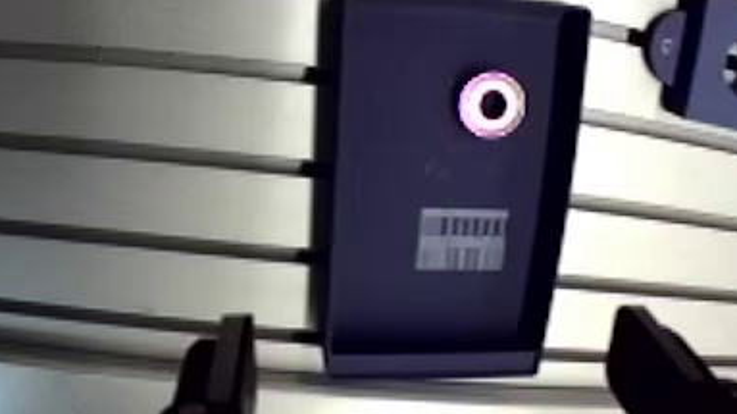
estimated depth of the white label @ (x=460, y=233)	40 cm
the white label @ (x=460, y=233) width across	3 cm
